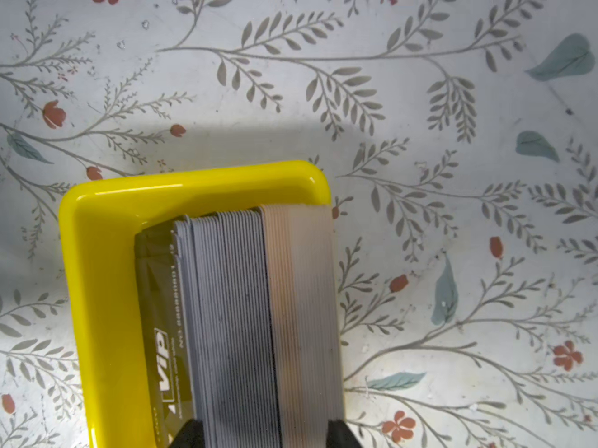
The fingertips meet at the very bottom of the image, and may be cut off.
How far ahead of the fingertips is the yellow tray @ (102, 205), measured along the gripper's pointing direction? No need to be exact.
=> Around 4cm.
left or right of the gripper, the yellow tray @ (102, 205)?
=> Left.
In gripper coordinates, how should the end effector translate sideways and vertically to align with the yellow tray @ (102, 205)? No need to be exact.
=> 6cm left / 6cm up.
